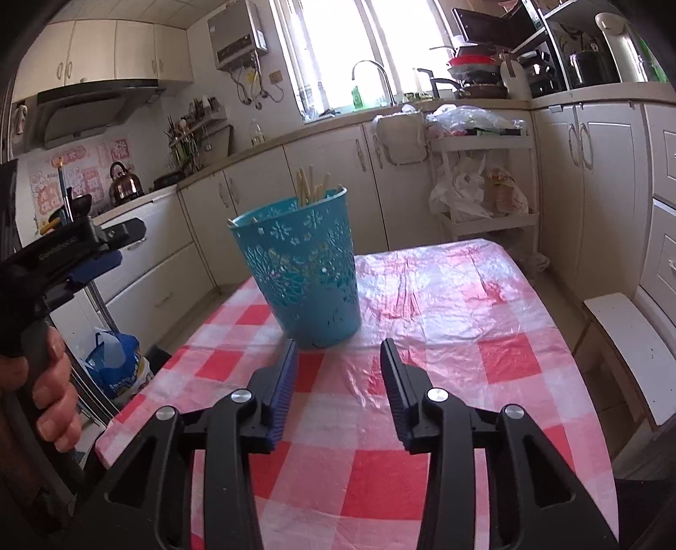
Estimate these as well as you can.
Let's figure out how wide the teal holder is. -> around 0.105 metres
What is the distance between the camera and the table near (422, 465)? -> around 0.143 metres
